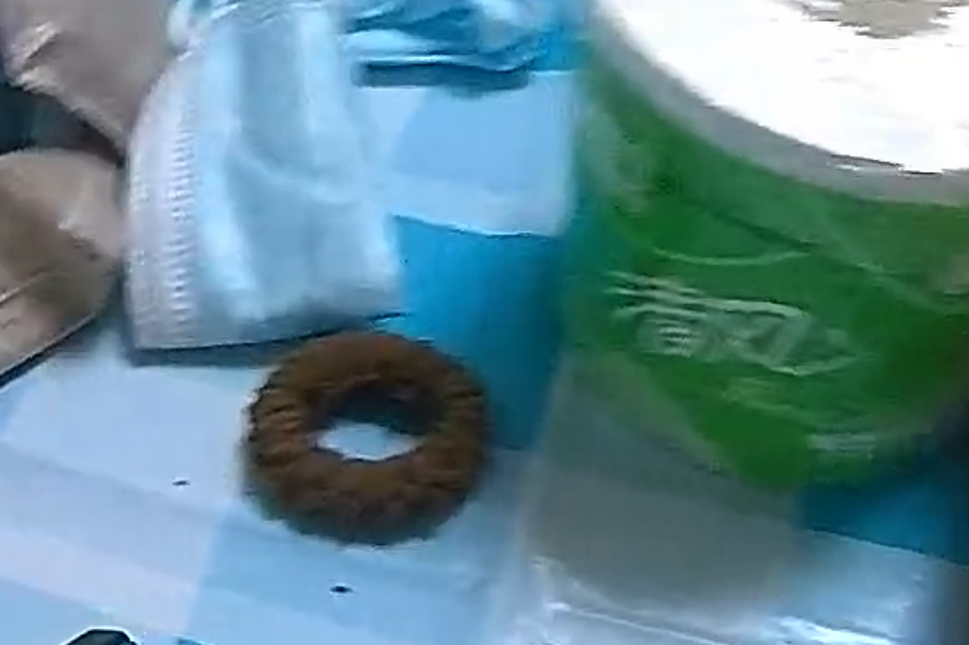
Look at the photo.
In the camera's view, which way would the brown scrunchie need to slide to line up with the green-wrapped toilet roll: left or right?
1: right
2: left
1
From the camera's view, to catch the brown scrunchie before it topples sideways into the green-wrapped toilet roll, put the support on its right or left side?
1: right
2: left
1
